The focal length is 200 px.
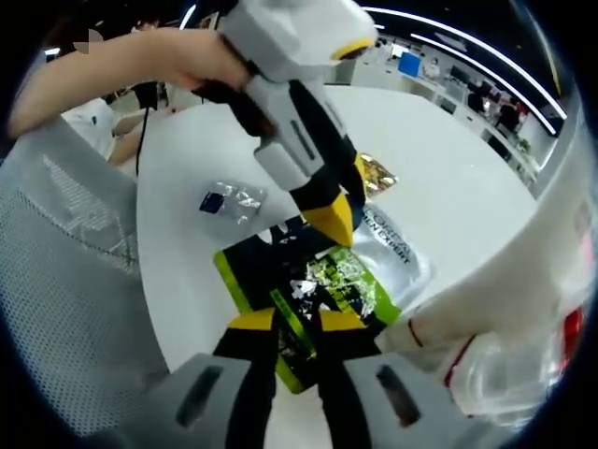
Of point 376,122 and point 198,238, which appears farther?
point 376,122

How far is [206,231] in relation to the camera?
0.156 m

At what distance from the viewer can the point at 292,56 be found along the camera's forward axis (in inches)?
2.63

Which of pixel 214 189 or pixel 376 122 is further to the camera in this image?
pixel 376 122

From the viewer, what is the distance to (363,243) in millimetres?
158

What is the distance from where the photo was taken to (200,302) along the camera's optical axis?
0.394 feet

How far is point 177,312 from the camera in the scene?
11.3 centimetres

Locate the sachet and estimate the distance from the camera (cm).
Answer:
(307, 299), 12.7 cm

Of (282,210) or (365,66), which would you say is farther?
(365,66)

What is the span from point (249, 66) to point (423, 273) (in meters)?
0.201

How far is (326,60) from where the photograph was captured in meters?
0.080

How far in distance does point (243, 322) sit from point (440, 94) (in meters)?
2.666

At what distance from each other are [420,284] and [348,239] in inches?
3.23

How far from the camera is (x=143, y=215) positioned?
0.521 feet

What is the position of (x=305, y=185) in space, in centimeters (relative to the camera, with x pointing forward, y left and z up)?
(10.8, -0.5, 2.1)

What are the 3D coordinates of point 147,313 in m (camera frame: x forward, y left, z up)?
(0.111, 0.120, -0.073)

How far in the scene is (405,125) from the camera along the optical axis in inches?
13.72

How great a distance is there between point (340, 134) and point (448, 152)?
1.104 ft
